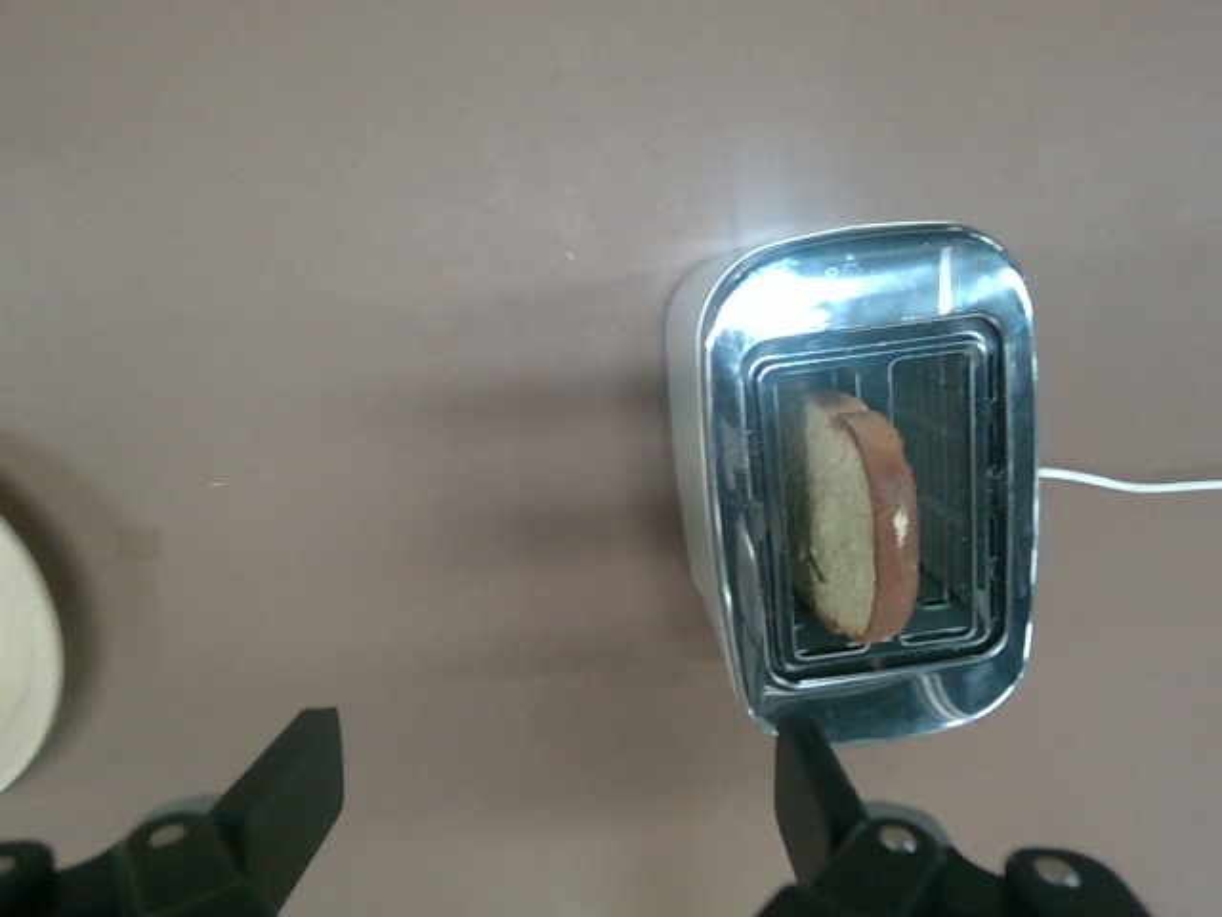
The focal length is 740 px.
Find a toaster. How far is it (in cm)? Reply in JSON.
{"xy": [905, 316], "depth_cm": 32.3}
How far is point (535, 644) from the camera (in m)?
0.552
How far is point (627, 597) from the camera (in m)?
0.546
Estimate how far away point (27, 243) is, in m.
0.479
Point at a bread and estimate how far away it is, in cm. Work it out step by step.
Position in the image: (850, 486)
Edges: (846, 397), (857, 641)
Size in the image = sqrt((857 - 846)^2 + (641 - 397)^2) = 244 px
Physical size: about 10.6 cm
Distance from the camera = focal length * physical size / size in the image = 740 * 10.6 / 244 = 32.1 cm
